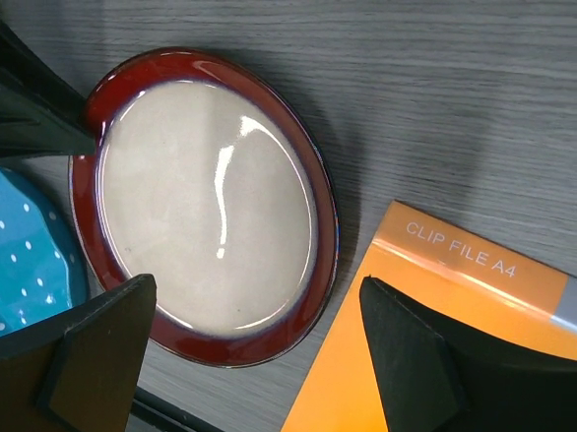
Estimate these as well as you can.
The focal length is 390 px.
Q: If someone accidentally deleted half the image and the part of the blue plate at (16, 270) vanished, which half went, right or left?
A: left
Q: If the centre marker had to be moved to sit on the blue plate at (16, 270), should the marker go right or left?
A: left
